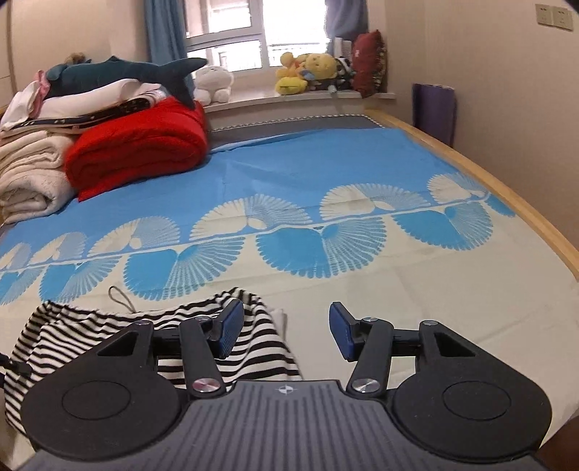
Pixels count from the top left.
<question>I'd like the distance from the camera to the spot at pixel (349, 278). Tell me briefly.</question>
<answer>Around 440 millimeters.</answer>
<question>Would you say the spot at pixel (136, 437) lies more than 20 millimeters from where the camera is?</question>
<answer>yes</answer>
<question>The plush shark at pixel (119, 73) to the folded red blanket at pixel (141, 144), how far? Tell me briefly.</question>
<answer>Roughly 409 millimeters.</answer>
<question>What's the depth to the spot at pixel (373, 196)? Tell me briefly.</question>
<answer>Maybe 641 millimeters.</answer>
<question>I want to know how far the folded red blanket at pixel (141, 144) is from the camera. Tell me briefly.</question>
<answer>The folded red blanket at pixel (141, 144) sits about 787 millimeters away.</answer>
<question>whats closer to the camera the spot at pixel (224, 119) or the plush shark at pixel (119, 73)
Tell me briefly.</question>
<answer>The plush shark at pixel (119, 73), it seems.</answer>
